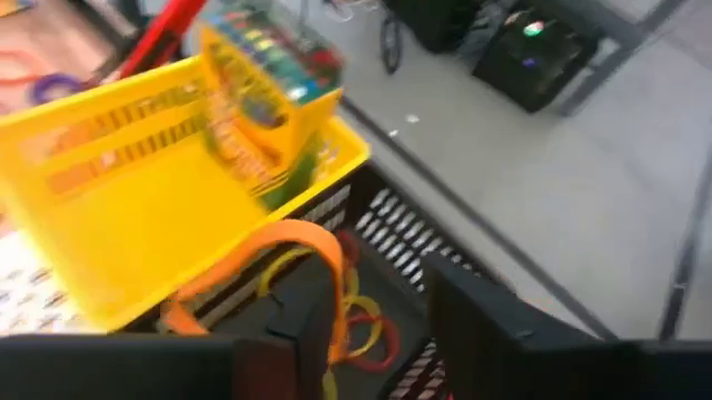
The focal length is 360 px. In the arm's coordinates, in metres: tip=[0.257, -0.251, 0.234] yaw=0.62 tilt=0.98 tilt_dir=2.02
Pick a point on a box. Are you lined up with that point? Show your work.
Box: pixel (261, 111)
Where the gripper would land if it went straight down: (323, 344)
Offset right in the image ≈ -0.049 m
Offset up in the image ≈ 0.089 m
Image right, in the arm's axes = (cos(yaw), sin(yaw)) = (cos(0.62), sin(0.62)) = (0.814, 0.581)
Image up, in the arm's axes = (-sin(yaw), cos(yaw)) = (-0.581, 0.814)
Move = offset right × image right + offset up × image up = -0.049 × (0.814, 0.581) + 0.089 × (-0.581, 0.814) = (-0.092, 0.044) m
Target = tip + move = (0.257, -0.251) + (-0.092, 0.044) = (0.165, -0.207) m
Length of the move = √((-0.092)² + 0.044²) = 0.102 m
Lined up (within 0.02 m)? 0.102 ≥ 0.02, so no
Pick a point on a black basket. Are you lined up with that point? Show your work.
Black basket: pixel (391, 232)
Where the gripper would land if it went straight down: (323, 344)
Offset right in the image ≈ 0.035 m
Offset up in the image ≈ 0.063 m
Image right, in the arm's axes = (cos(yaw), sin(yaw)) = (cos(0.62), sin(0.62)) = (0.814, 0.581)
Image up, in the arm's axes = (-sin(yaw), cos(yaw)) = (-0.581, 0.814)
Move = offset right × image right + offset up × image up = 0.035 × (0.814, 0.581) + 0.063 × (-0.581, 0.814) = (-0.008, 0.072) m
Target = tip + move = (0.257, -0.251) + (-0.008, 0.072) = (0.249, -0.179) m
Length of the move = √((-0.008)² + 0.072²) = 0.072 m
Lined up (within 0.02 m)? 0.072 ≥ 0.02, so no
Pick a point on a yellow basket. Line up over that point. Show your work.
Yellow basket: pixel (111, 222)
Where the gripper would land if it went straight down: (323, 344)
Offset right in the image ≈ -0.124 m
Offset up in the image ≈ 0.057 m
Image right, in the arm's axes = (cos(yaw), sin(yaw)) = (cos(0.62), sin(0.62)) = (0.814, 0.581)
Image up, in the arm's axes = (-sin(yaw), cos(yaw)) = (-0.581, 0.814)
Move = offset right × image right + offset up × image up = -0.124 × (0.814, 0.581) + 0.057 × (-0.581, 0.814) = (-0.134, -0.026) m
Target = tip + move = (0.257, -0.251) + (-0.134, -0.026) = (0.123, -0.277) m
Length of the move = √((-0.134)² + (-0.026)²) = 0.136 m
Already lined up (within 0.02 m)? 0.136 ≥ 0.02, so no
